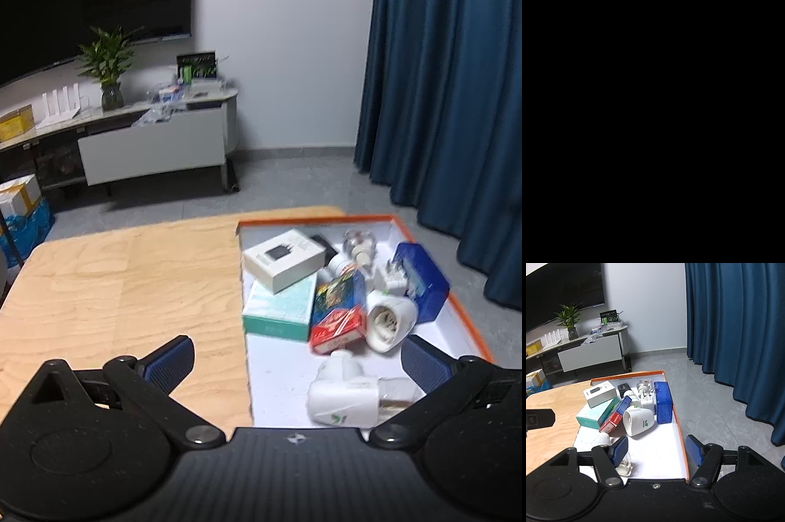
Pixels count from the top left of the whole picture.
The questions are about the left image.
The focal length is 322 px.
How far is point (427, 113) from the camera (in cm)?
110.2
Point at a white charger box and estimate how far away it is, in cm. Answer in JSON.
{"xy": [285, 259], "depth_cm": 32.4}
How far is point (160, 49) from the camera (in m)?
1.189
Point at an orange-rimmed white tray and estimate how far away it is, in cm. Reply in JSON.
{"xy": [470, 328], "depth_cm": 27.6}
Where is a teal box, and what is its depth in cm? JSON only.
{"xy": [281, 311], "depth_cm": 30.7}
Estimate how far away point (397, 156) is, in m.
1.370
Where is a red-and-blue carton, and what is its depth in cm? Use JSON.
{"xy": [339, 311], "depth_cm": 29.5}
